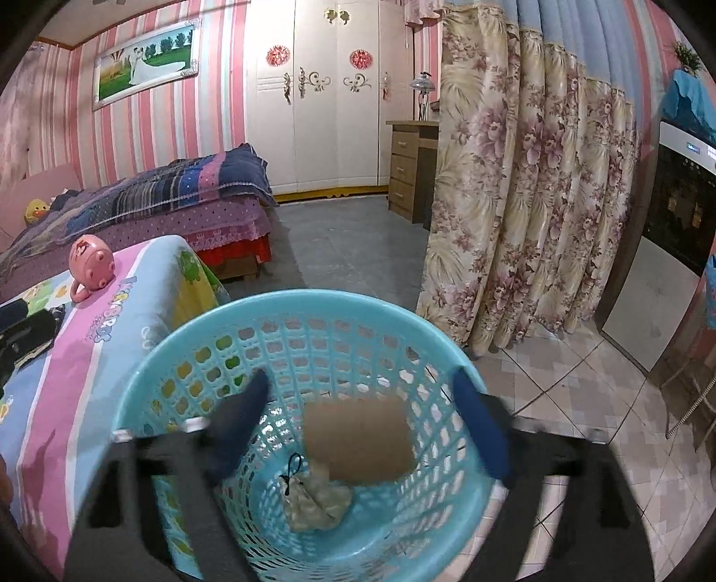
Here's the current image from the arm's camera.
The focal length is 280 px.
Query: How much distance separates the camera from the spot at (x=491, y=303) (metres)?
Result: It's roughly 0.680 m from the lens.
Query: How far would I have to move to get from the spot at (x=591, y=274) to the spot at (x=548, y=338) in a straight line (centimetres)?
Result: roughly 31.7 cm
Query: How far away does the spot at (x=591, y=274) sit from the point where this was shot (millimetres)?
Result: 689 mm, roughly.
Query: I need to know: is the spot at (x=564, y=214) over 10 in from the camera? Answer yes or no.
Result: yes
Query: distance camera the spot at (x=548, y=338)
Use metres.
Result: I'd say 0.889 m.
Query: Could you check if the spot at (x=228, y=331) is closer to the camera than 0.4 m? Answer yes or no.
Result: yes
